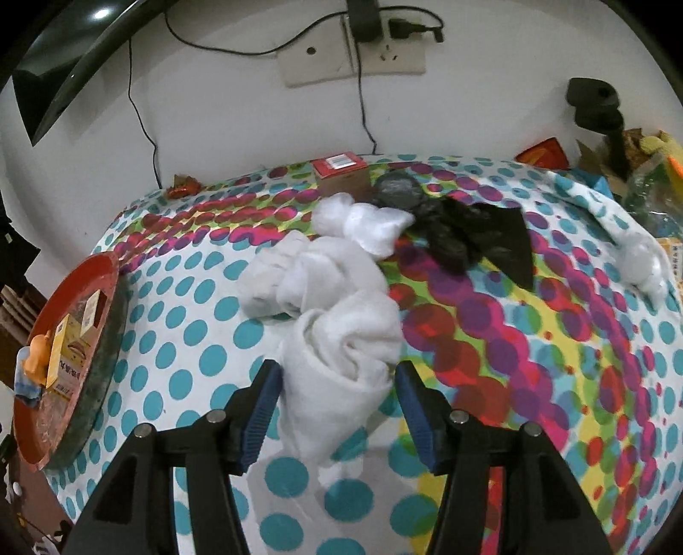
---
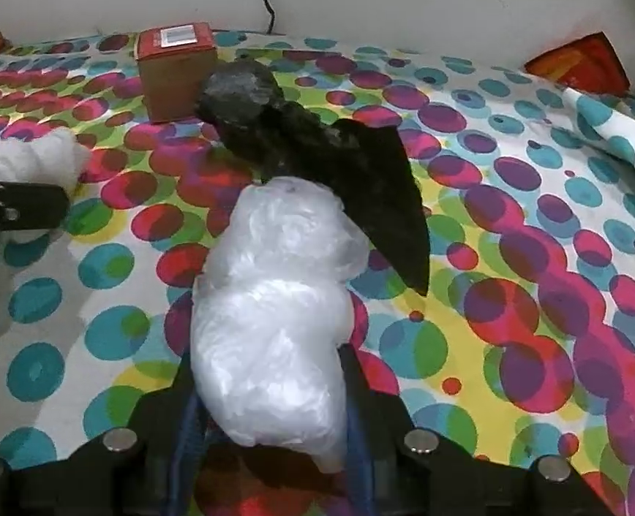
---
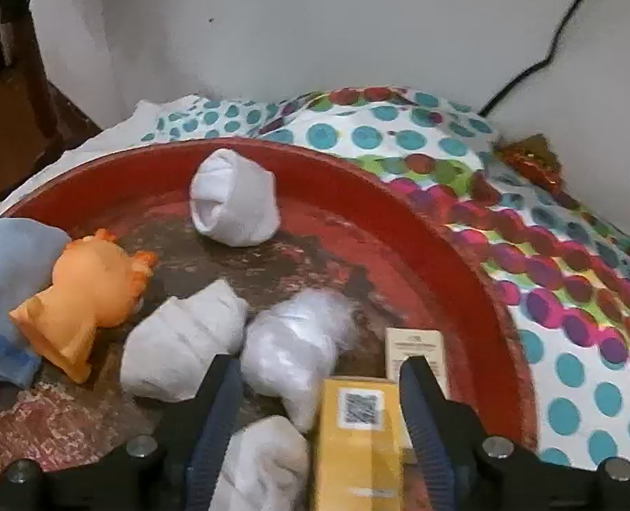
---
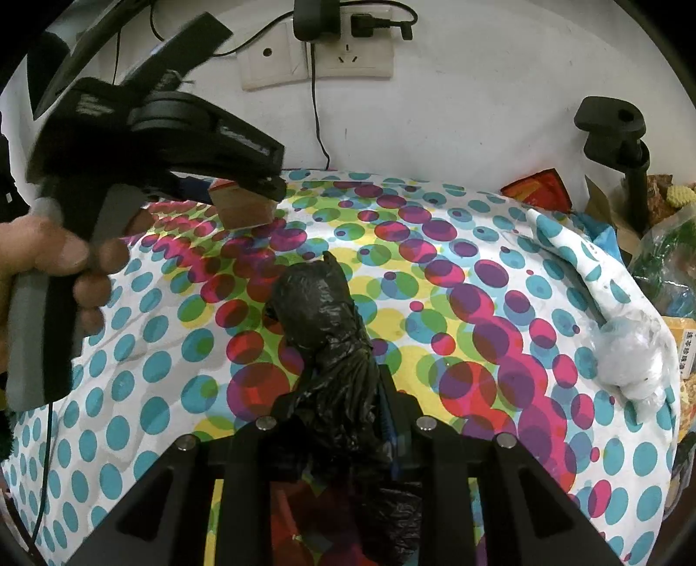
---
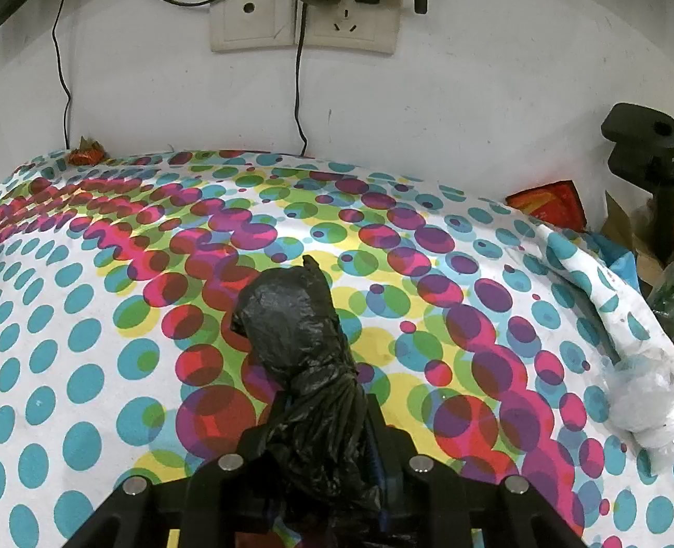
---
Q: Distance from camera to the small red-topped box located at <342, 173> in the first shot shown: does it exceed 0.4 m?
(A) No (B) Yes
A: (A)
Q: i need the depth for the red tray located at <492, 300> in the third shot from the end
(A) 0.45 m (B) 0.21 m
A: (B)
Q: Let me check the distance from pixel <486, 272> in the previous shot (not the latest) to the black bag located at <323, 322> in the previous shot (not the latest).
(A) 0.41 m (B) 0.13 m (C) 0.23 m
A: (B)
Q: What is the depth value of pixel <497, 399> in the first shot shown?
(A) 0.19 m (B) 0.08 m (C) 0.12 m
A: (C)
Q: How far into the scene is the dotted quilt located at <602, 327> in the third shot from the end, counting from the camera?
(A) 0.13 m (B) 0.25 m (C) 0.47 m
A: (B)
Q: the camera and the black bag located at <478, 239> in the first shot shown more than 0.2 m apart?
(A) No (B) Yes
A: (A)
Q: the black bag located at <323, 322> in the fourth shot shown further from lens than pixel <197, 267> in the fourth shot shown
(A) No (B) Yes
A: (A)
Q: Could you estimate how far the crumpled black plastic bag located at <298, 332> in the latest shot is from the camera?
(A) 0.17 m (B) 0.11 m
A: (B)
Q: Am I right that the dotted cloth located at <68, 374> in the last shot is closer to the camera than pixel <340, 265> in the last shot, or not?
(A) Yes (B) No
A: (A)
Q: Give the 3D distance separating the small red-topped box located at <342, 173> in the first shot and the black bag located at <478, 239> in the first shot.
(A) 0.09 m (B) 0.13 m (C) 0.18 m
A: (B)
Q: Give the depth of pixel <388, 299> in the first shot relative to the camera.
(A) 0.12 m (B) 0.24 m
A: (A)
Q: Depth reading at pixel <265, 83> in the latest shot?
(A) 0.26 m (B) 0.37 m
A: (A)
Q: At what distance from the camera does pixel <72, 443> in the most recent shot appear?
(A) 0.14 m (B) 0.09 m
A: (B)
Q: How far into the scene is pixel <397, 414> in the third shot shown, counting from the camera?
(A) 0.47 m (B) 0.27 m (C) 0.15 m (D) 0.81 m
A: (C)
